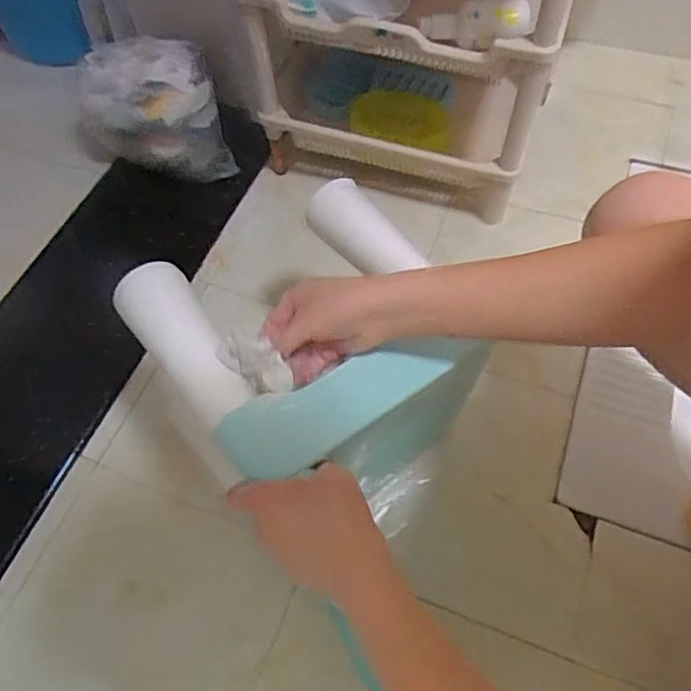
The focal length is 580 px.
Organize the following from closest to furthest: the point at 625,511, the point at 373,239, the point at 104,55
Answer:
the point at 373,239 → the point at 625,511 → the point at 104,55

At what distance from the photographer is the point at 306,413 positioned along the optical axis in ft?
1.54

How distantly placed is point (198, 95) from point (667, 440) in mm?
806

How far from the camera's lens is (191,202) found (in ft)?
3.16

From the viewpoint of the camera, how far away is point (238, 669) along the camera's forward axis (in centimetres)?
62.8

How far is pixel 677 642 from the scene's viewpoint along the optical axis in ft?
2.05

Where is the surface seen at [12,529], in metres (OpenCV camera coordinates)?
(-0.465, 0.256, 0.819)

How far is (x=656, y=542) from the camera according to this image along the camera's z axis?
67.7 cm

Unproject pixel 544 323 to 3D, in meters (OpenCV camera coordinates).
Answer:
(0.144, -0.016, 0.422)

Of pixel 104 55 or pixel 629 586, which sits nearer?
pixel 629 586

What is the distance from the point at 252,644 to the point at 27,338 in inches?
22.54

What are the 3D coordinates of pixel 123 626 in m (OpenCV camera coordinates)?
(-0.249, 0.315, 0.664)

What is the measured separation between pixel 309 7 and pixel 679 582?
79.2cm

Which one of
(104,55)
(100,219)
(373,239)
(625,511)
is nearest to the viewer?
(373,239)

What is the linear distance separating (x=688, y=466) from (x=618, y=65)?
27.88 inches

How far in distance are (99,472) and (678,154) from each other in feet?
3.30

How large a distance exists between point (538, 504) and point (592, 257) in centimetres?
39.6

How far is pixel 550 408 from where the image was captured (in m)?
0.75

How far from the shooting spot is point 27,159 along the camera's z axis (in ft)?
3.37

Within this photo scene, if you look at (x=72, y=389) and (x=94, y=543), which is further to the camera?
(x=72, y=389)

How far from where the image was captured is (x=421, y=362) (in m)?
0.51

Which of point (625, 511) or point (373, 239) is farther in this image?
point (625, 511)

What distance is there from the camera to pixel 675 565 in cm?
65.9
